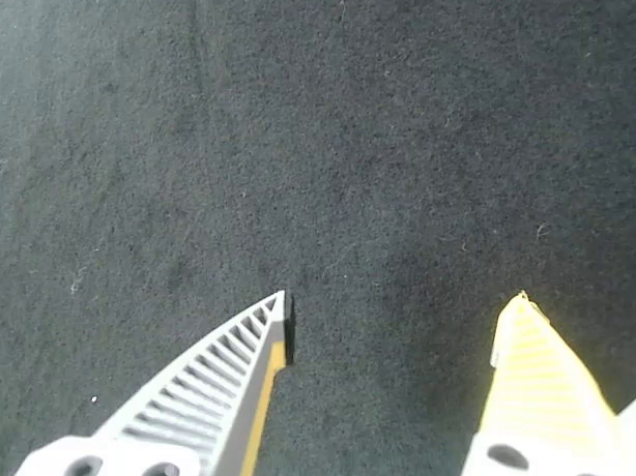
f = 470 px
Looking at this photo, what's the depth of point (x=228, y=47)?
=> 8.2 in
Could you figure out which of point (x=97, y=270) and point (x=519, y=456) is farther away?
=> point (x=97, y=270)
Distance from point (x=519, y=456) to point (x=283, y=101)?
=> 6.1 in
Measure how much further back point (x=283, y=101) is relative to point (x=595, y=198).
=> 1.9 in
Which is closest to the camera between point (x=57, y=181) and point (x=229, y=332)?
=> point (x=229, y=332)
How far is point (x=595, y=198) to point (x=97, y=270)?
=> 7.5 in
